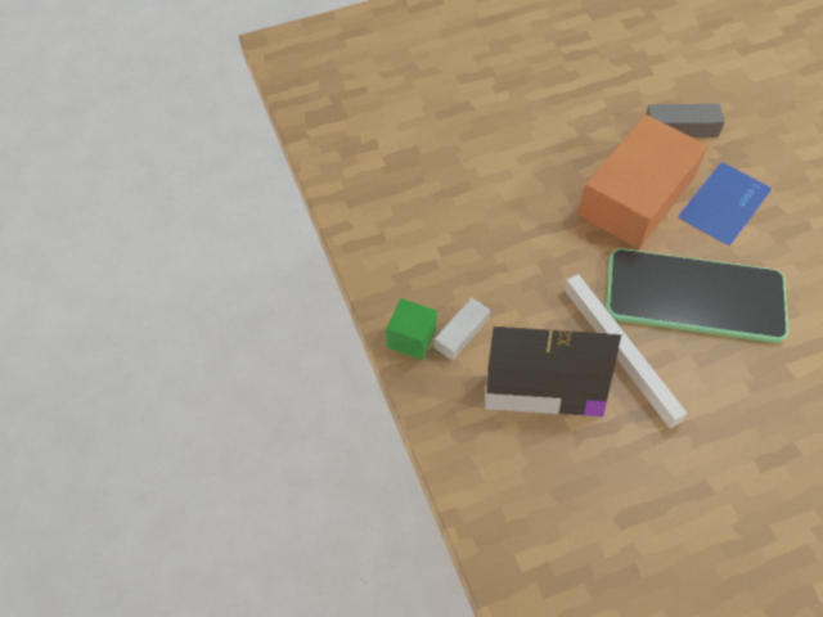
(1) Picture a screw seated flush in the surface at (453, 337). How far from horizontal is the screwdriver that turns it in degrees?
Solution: 89
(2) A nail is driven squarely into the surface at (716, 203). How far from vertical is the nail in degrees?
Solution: 0
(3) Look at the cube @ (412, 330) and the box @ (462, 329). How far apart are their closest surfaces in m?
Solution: 0.004
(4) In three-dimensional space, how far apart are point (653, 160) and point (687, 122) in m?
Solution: 0.087
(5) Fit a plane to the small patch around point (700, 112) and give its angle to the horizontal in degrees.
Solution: 0
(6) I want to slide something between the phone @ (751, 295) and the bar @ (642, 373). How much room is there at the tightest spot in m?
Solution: 0.006
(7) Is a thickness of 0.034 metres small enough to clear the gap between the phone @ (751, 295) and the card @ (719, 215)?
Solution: No.
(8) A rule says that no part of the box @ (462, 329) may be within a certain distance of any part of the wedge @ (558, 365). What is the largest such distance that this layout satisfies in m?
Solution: 0.030
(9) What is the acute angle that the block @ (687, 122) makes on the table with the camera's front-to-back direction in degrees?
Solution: 89
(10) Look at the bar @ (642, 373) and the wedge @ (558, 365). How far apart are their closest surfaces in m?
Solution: 0.024
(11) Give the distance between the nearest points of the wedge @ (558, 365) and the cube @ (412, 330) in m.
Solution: 0.054
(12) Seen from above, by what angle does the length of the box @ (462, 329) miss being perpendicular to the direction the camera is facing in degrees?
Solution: 51
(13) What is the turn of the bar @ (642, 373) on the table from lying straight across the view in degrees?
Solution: 61
